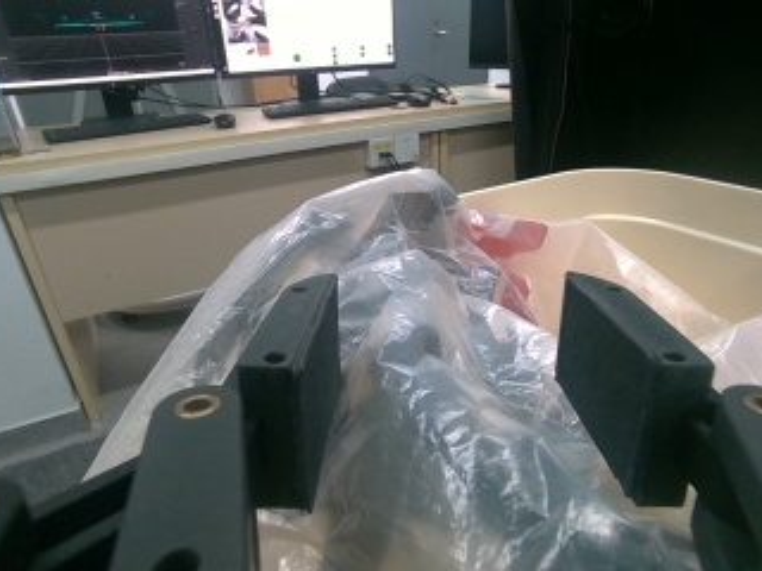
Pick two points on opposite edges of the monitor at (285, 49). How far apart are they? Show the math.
Real size ≈ 58.1 cm
Endpoints: (220, 49), (394, 49)
Size in pixels = 394 - 220 = 174 px
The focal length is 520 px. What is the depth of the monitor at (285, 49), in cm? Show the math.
Depth = focal length * real size / size in pixels = 520 * 58.1 / 174 = 173.6 cm
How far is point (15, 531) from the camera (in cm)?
5.3
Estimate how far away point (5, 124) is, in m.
1.166
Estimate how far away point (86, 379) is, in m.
1.429
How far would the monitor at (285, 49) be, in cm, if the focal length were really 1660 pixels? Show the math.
Depth = focal length * real size / size in pixels = 1660 * 58.1 / 174 = 554.3 cm
